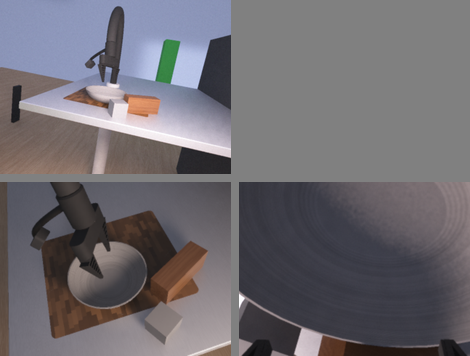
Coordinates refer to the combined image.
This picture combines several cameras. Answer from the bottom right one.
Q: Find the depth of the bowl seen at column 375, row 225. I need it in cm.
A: Depth: 18.9 cm.
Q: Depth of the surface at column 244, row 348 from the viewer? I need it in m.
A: Maybe 0.266 m.
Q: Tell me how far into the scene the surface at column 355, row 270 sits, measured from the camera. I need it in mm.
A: The depth is 225 mm.
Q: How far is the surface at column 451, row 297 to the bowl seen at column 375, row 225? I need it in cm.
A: About 7.7 cm apart.
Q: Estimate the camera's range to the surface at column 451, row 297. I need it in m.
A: Roughly 0.208 m from the viewpoint.
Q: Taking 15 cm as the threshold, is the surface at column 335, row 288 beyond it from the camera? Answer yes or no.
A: Yes
